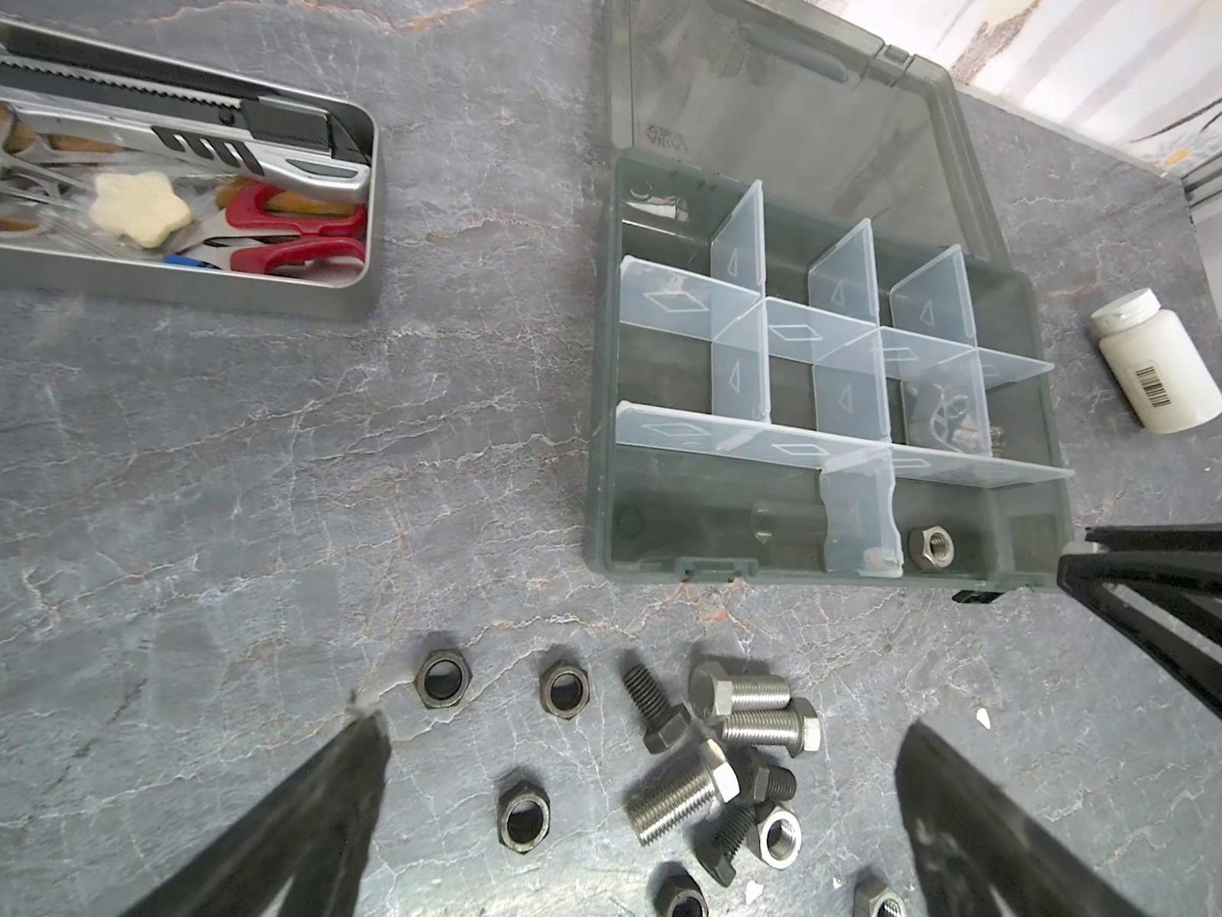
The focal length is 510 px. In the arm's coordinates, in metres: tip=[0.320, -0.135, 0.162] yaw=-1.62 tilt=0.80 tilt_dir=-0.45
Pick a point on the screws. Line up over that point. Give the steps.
Screws: at (751, 693)
Where the gripper would land: (511, 655)
Gap right in the image ≈ 0.114 m
Gap up in the image ≈ -0.018 m
Image right, in the arm's axes = (cos(yaw), sin(yaw)) = (cos(-1.62), sin(-1.62)) = (-0.049, -0.999)
Image up, in the arm's axes = (-sin(yaw), cos(yaw)) = (0.999, -0.049)
Move = gap right × image right + gap up × image up = 0.114 × (-0.049, -0.999) + (-0.018) × (0.999, -0.049) = (-0.024, -0.113) m
Goal = tip + move = (0.320, -0.135) + (-0.024, -0.113) = (0.296, -0.248) m
Distance to move = √((-0.024)² + (-0.113)²) = 0.116 m
Already lined up (within 0.02 m)? 0.116 ≥ 0.02, so no
